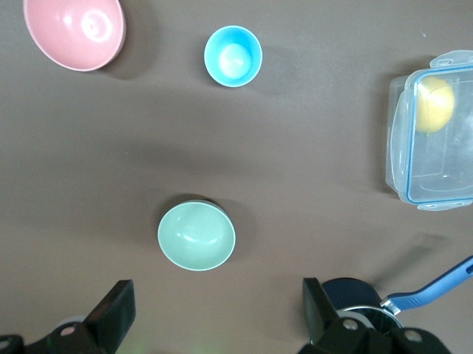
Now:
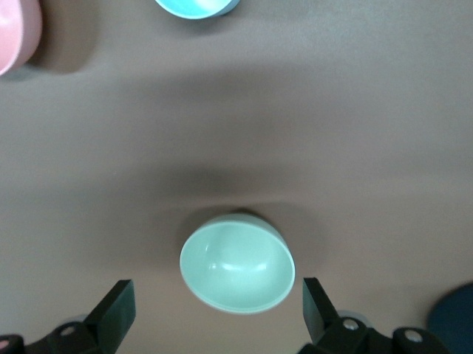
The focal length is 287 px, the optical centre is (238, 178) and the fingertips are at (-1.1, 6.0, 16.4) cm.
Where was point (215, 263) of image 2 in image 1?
[180, 233]
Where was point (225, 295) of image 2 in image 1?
[181, 257]
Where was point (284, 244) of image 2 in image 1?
[232, 225]
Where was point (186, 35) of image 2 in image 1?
[208, 84]
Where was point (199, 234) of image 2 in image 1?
[177, 208]
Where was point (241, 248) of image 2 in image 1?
[201, 225]
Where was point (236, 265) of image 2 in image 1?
[194, 238]
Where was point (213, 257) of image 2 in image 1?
[180, 228]
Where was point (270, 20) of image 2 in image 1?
[258, 92]
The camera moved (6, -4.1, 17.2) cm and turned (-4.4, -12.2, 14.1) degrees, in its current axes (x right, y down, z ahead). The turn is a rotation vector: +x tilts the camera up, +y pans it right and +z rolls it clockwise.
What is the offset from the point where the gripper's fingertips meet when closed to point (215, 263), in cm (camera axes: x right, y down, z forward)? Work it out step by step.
Match in image 1: (180, 233)
Lens distortion: small
With the camera's turn undone = (180, 233) rotated by (4.4, 12.2, -14.1) degrees = (254, 215)
Shift in y = 215 − 263 = -48 px
Pixels from centre = 215 − 178 = 37 px
Depth = (focal length × move down − pixels from centre × move ahead) ÷ shift = (287 × (-4.1) − 37 × 17.2) ÷ (-48) = (-1176.7 − 636.4) ÷ (-48) = -1813.1 ÷ (-48) = 37.8 cm
Right of the camera ≈ -3.0 cm
Down from the camera ≈ 11.4 cm
Offset = (right, down, depth) − fingertips = (-3.0, 11.4, 37.8) − (-1.1, 6.0, 16.4) = (-1.9, 5.4, 21.4) cm
Is that point where the fingertips would close? no
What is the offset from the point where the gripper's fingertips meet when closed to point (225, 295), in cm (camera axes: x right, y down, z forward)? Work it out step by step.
Match in image 1: (181, 257)
Lens distortion: small
With the camera's turn undone = (181, 257) rotated by (4.4, 12.2, -14.1) degrees = (260, 237)
Shift in y = 237 − 295 = -58 px
Pixels from centre = 237 − 178 = 59 px
Depth = (focal length × move down − pixels from centre × move ahead) ÷ shift = (287 × (-4.1) − 59 × 17.2) ÷ (-58) = (-1176.7 − 1014.8) ÷ (-58) = -2191.5 ÷ (-58) = 37.8 cm
Right of the camera ≈ -1.8 cm
Down from the camera ≈ 15.6 cm
Offset = (right, down, depth) − fingertips = (-1.8, 15.6, 37.8) − (-1.1, 6.0, 16.4) = (-0.7, 9.6, 21.4) cm
Is that point where the fingertips would close? no
